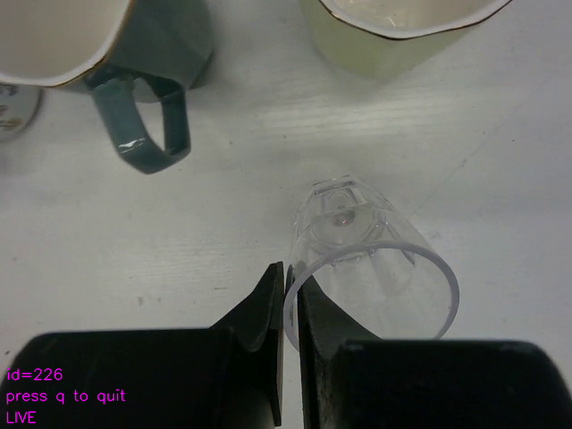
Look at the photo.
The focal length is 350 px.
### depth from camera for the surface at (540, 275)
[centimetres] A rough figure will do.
23

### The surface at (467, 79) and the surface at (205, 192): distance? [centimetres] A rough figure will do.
18

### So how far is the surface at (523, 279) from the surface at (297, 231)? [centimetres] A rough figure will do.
15

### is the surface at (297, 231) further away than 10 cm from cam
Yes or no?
yes

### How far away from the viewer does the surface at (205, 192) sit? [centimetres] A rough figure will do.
24

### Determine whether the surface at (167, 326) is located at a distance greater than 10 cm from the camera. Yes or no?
yes

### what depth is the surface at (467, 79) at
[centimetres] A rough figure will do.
21

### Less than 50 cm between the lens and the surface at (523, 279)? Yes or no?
yes

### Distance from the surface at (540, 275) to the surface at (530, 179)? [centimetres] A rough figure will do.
7

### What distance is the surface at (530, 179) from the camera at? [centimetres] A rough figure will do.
22

